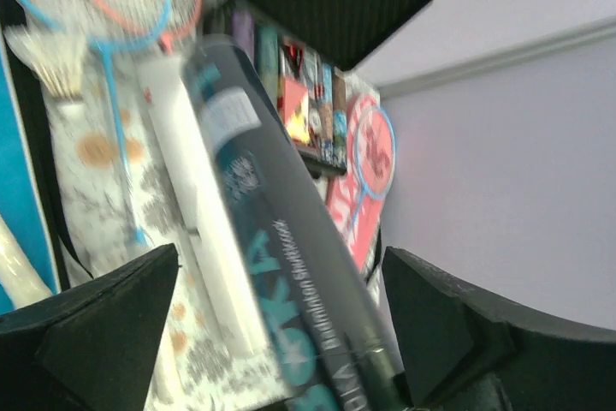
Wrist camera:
Q: Tell me whether the white shuttlecock sits left of the fingers.
A: Yep.
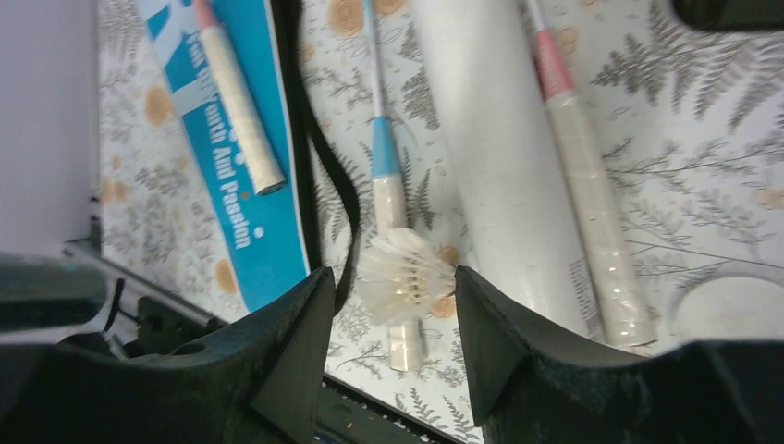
Q: Tell me whether the white tube located at [469, 30] sits left of the fingers.
A: Nope.
